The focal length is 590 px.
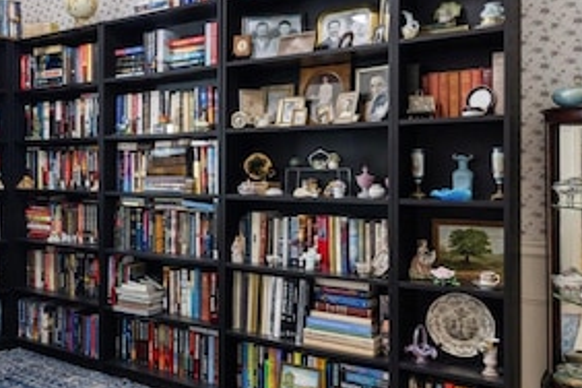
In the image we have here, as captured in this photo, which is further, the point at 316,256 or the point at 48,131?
the point at 48,131

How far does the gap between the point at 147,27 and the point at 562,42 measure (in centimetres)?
206

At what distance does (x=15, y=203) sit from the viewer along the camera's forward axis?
12.1 ft

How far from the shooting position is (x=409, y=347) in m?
2.78

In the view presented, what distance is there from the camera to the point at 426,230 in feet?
9.43

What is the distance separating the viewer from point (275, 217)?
118 inches

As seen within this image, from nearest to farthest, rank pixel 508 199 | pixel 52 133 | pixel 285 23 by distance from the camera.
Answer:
pixel 508 199 → pixel 285 23 → pixel 52 133

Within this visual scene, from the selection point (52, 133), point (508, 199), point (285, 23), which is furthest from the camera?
point (52, 133)

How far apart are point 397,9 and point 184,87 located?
127 centimetres

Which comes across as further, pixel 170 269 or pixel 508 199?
pixel 170 269

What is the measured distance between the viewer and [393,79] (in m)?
2.62

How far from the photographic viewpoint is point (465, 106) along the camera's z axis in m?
2.67

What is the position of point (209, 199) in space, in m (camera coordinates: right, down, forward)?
(-0.44, 0.03, 3.10)

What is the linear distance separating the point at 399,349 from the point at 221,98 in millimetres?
1399

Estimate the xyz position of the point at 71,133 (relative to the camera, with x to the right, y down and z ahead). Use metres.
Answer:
(-1.37, -0.38, 3.51)

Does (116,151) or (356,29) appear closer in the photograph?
(356,29)

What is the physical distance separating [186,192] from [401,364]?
1.30 metres

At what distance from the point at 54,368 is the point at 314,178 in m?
1.94

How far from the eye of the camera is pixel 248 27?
3.04m

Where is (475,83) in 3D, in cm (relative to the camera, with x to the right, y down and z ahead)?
(73, -46, 267)

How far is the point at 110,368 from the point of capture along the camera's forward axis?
3.36 m

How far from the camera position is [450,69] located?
2.80 metres

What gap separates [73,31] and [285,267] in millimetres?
1887
